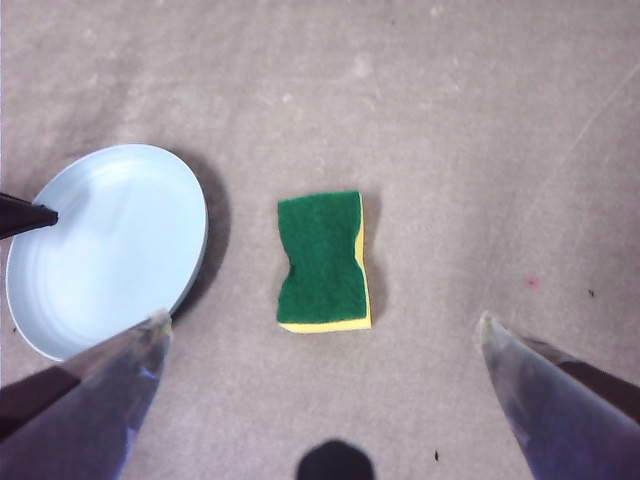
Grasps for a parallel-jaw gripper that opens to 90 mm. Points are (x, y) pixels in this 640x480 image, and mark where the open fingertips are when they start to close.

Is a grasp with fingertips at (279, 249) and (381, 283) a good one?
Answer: Yes

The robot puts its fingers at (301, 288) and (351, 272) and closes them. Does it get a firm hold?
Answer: No

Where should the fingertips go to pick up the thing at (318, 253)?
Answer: [[281, 272], [378, 260]]

